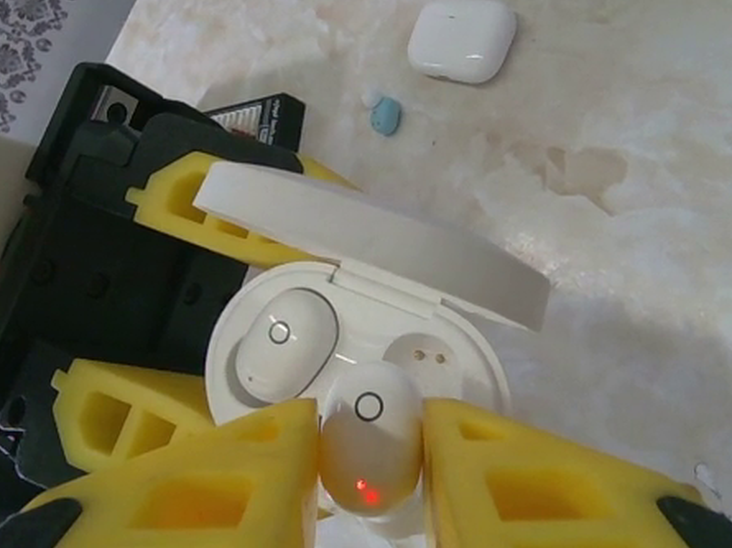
### Straight-line distance from the fingertips of the gripper to the white earbud at pixel [288, 344]: at most 0.01 m? Reply YES or NO.
NO

### Horizontally in the photo, is the path from the white earbud at pixel [288, 344] to the white charging case at pixel [459, 43] to the right or to the left?
right

### When the white charging case at pixel [459, 43] is moved to the white earbud at pixel [288, 344], is the motion up or down in the image?
down

